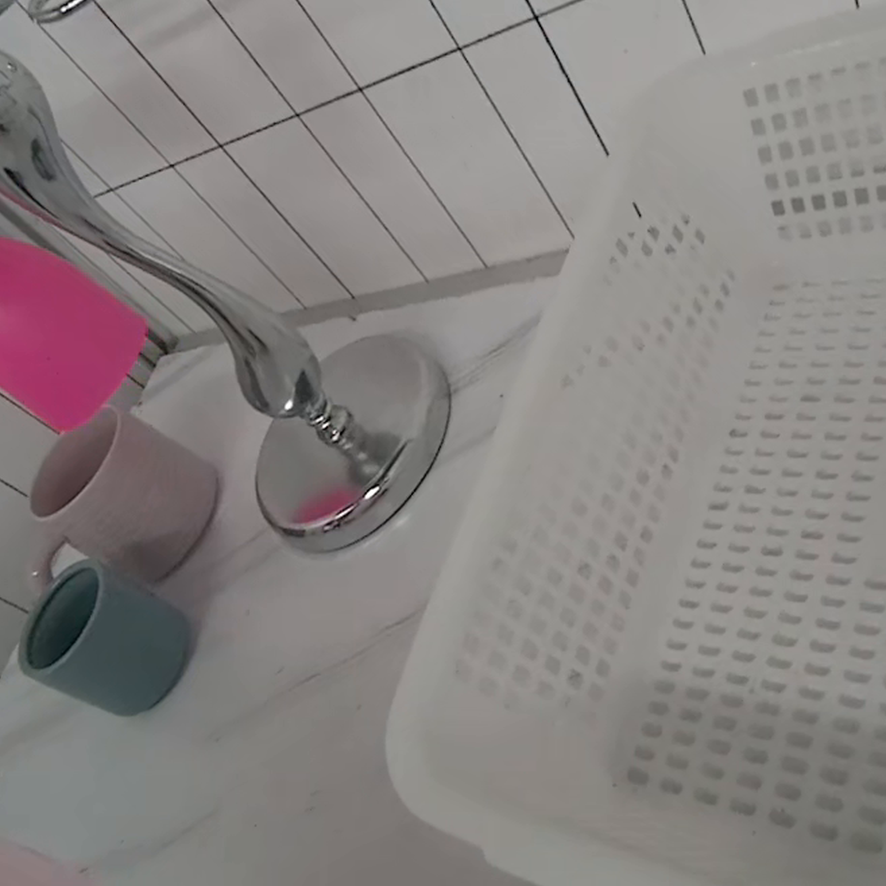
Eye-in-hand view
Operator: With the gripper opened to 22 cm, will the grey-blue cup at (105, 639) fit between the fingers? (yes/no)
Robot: yes
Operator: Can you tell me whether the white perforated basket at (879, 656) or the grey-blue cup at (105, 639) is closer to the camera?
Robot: the white perforated basket
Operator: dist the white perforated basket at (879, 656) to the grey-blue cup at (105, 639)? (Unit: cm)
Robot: 43.7 cm
